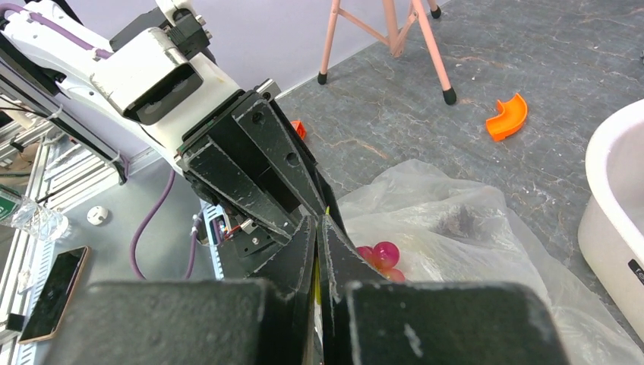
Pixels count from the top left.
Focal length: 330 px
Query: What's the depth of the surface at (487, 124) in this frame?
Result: Close to 49.5 centimetres.
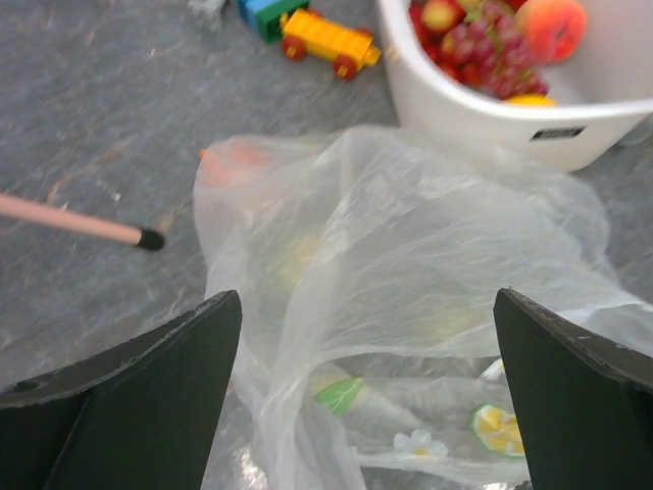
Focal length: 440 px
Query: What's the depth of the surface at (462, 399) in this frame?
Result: Close to 36.9 centimetres.
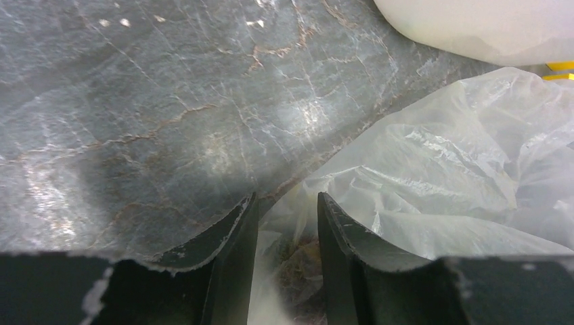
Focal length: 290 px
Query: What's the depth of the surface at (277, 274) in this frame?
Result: Close to 15.9 centimetres.
